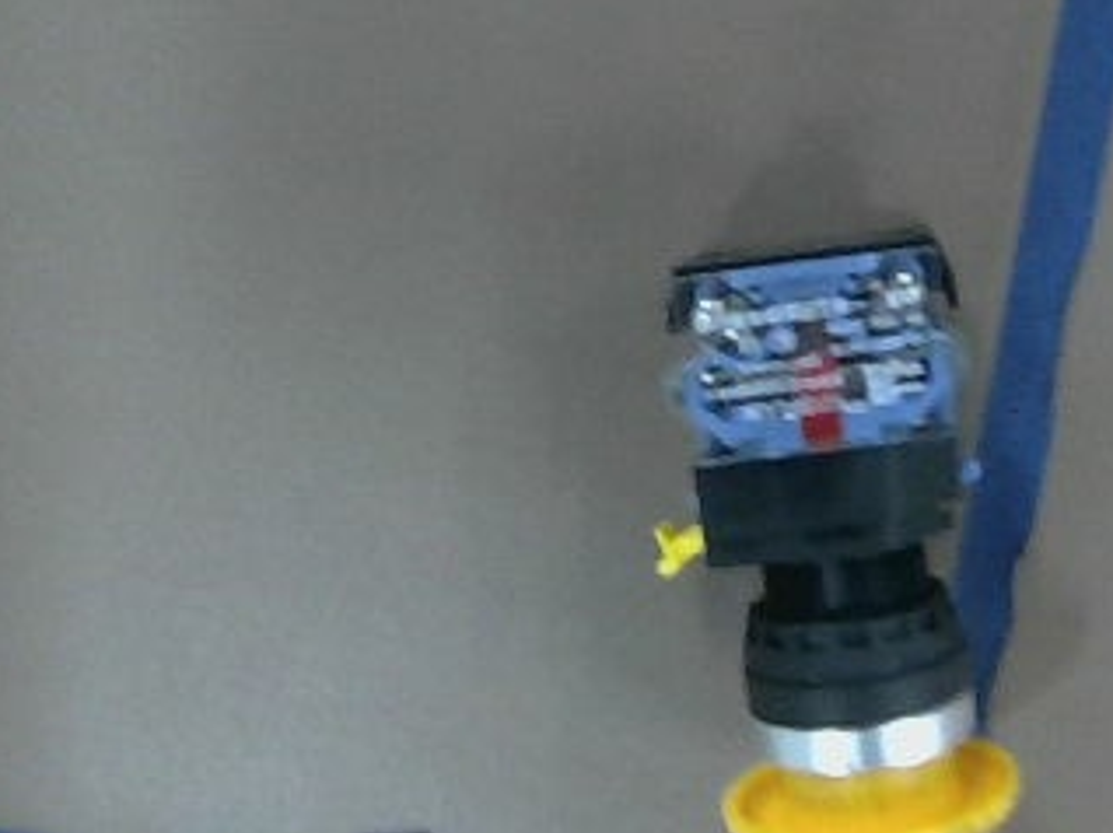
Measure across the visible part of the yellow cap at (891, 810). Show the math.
Actual size ≈ 3.6 cm
Edge pixels: (728, 830), (1017, 795)
Size in pixels = √((1017 - 728)² + (830 - 795)²) = 291 px
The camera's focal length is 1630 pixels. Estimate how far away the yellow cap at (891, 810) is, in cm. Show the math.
Distance from the camera = focal length · actual size / size in pixels = 1630 · 3.6 / 291 = 20.2 cm
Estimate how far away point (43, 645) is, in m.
0.233
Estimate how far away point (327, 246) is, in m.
0.223
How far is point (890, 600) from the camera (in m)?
0.200
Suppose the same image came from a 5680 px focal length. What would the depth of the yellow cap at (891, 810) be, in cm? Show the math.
Distance from the camera = focal length · actual size / size in pixels = 5680 · 3.6 / 291 = 70.3 cm
